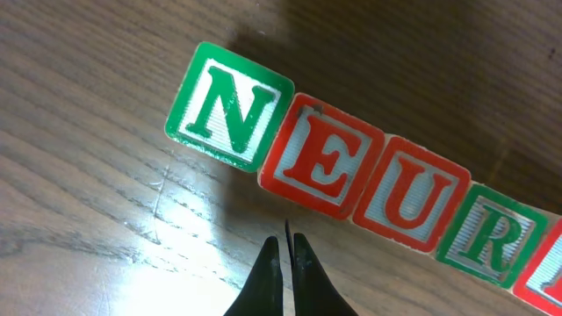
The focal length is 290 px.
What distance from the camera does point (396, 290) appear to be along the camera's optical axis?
0.408ft

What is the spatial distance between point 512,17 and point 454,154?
0.191 ft

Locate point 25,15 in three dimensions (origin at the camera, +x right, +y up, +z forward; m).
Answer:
(-0.090, 0.050, 0.101)

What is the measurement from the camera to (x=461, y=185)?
8.7 centimetres

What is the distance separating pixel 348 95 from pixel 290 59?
27mm

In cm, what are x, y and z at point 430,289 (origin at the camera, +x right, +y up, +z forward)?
(6.8, -5.9, 12.5)

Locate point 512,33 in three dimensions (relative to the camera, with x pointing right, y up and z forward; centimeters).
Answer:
(9.4, 4.9, 11.3)

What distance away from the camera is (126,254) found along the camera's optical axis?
11.4 centimetres

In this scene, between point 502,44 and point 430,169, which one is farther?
point 502,44

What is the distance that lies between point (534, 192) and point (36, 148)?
204 mm

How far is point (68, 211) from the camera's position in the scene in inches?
4.35

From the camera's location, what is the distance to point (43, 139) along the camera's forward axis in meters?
0.106

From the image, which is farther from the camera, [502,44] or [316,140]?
[502,44]

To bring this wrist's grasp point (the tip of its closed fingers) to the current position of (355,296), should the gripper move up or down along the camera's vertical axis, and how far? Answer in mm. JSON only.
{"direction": "down", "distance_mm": 26}

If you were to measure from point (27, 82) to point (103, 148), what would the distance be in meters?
0.035

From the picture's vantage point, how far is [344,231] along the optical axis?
0.119 m

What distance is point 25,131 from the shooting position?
10.6cm

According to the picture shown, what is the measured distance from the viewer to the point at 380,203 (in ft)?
0.287

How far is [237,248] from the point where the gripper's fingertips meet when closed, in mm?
28

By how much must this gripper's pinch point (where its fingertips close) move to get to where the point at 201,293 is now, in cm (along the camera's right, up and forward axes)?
(-3.2, -2.2, 2.4)

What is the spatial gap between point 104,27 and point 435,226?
0.133m

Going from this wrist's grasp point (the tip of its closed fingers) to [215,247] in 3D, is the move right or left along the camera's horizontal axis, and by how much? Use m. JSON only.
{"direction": "left", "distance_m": 0.025}

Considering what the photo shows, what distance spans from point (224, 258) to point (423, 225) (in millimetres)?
76

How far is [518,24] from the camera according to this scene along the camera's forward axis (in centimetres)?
11.3

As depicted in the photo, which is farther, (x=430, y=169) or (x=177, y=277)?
(x=177, y=277)
